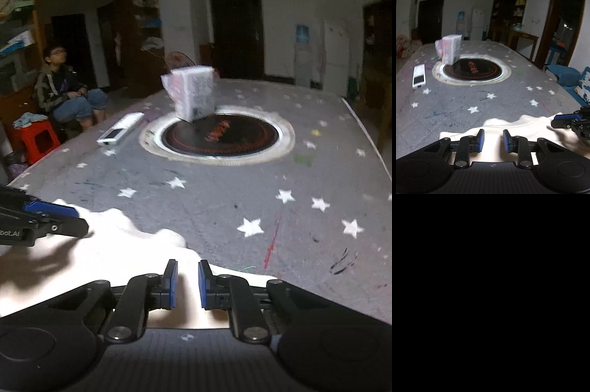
How far does the red stool near <38, 140> lie from the point of view of this shot in inches? Format: JSON
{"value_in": 63.5}
Can you estimate how far the red stool near <38, 140> is from point <110, 171> in inches? Format: JSON
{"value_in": 70.7}
how far away is point <275, 165> from the camera in this shot
Measure in inches. Format: JSON
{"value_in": 13.2}
In terms of distance to the camera, which is greater: point <302, 304> or point <209, 53>? Format: JSON
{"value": "point <209, 53>"}
How far is point <79, 199> from me, looking through this camera in inches? Format: JSON
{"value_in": 11.9}
